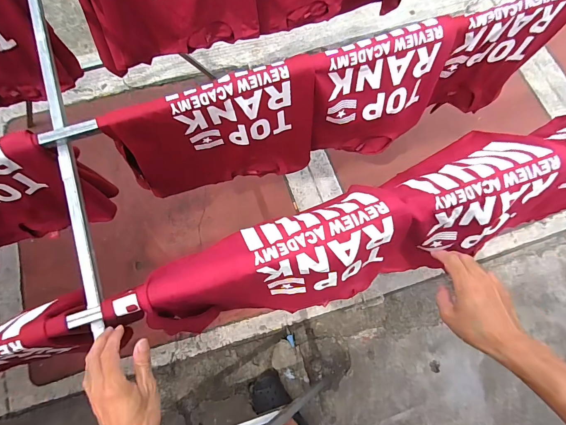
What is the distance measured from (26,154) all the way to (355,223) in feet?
1.94

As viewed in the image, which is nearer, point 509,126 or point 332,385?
point 332,385

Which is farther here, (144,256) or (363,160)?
(363,160)

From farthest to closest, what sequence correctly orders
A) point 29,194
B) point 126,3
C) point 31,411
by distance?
point 31,411, point 126,3, point 29,194

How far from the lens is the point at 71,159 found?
1.932 feet

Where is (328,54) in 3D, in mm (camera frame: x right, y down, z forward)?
(87, -307, 641)

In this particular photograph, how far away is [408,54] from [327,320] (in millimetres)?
872

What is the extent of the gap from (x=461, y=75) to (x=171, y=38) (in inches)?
32.10

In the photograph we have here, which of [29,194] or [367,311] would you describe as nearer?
[29,194]

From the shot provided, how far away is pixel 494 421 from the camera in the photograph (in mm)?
1146

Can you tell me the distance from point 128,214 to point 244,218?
436mm

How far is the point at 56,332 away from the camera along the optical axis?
48.4 centimetres

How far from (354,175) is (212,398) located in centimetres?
99.9

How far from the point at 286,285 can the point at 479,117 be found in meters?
1.32

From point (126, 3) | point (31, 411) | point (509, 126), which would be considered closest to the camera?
point (126, 3)

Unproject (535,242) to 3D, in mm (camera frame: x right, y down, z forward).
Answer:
(973, 116, 1312)

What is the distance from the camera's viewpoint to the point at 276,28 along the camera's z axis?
1.05 m

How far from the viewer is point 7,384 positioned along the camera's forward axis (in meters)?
1.00

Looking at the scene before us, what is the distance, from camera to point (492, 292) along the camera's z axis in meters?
0.41

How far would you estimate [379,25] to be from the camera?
1549 mm

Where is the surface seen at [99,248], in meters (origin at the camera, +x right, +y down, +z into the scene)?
(-0.646, 0.127, 1.125)

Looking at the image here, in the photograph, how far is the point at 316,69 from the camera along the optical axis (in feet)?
2.05

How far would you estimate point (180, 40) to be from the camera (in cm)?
97.3
